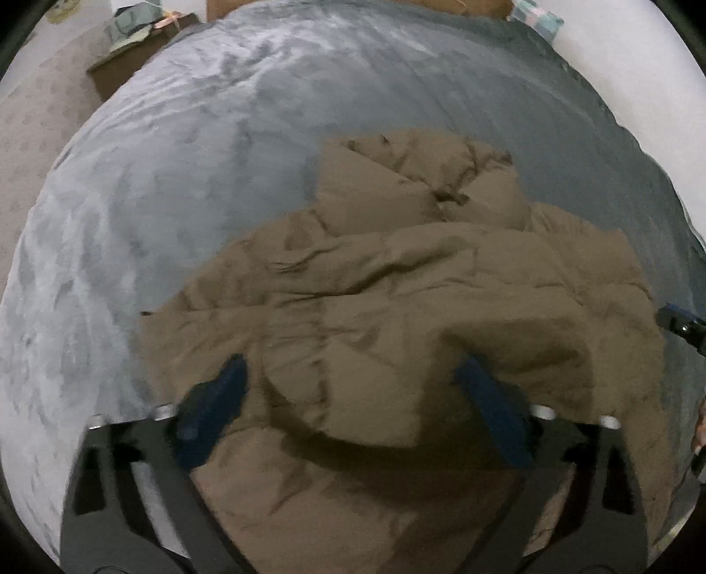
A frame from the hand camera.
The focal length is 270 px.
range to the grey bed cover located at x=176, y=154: 0.302 meters
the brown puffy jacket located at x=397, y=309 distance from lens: 0.153 meters
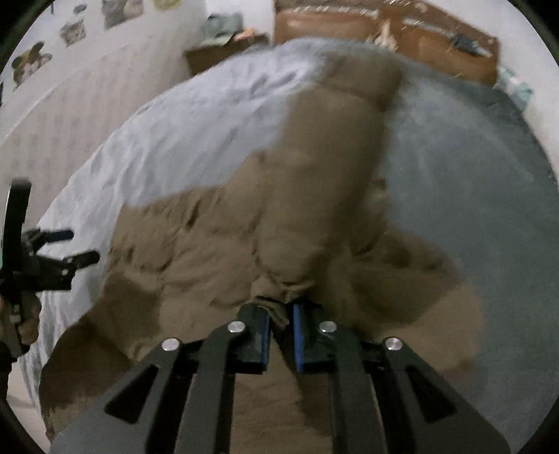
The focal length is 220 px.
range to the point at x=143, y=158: 0.416 meters
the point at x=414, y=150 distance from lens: 0.364 meters
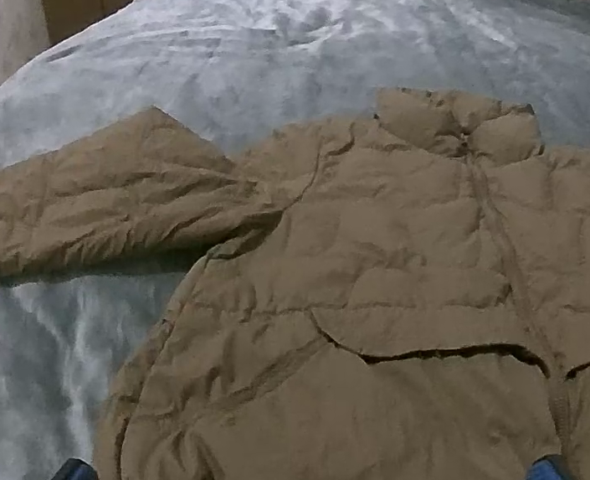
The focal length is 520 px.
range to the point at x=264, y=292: 0.374 meters
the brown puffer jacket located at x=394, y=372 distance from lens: 0.297 meters
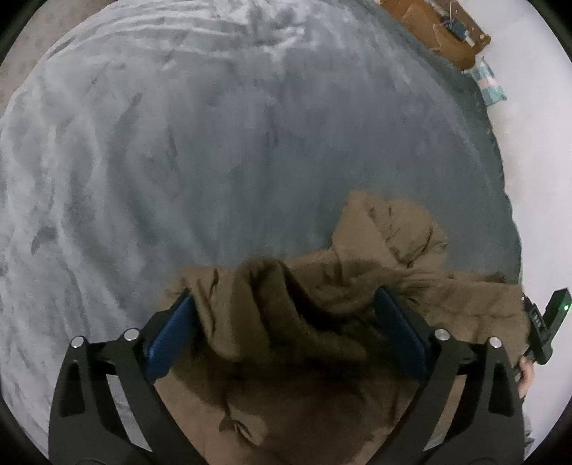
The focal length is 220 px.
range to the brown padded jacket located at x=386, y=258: 0.204 meters
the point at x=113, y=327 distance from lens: 0.138 meters
